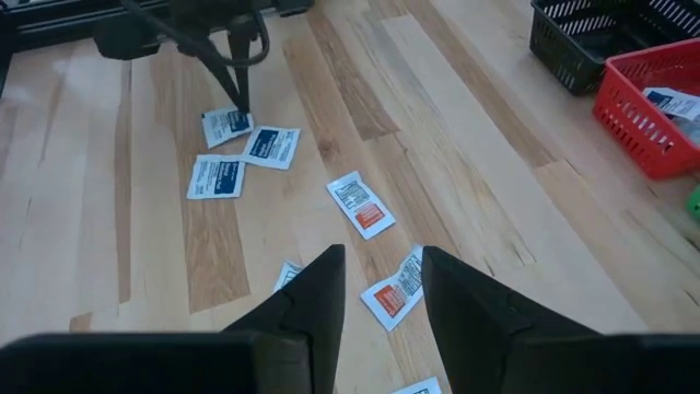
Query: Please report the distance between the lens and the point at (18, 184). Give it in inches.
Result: Estimated at 13.2in.
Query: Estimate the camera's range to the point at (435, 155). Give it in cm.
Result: Estimated at 33.5cm.
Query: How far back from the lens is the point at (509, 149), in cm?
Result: Roughly 33.6cm from the viewpoint.
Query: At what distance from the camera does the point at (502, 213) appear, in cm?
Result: About 29.9cm from the camera.
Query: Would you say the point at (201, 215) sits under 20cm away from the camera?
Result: No.
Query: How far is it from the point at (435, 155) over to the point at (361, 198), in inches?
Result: Just about 3.4in.
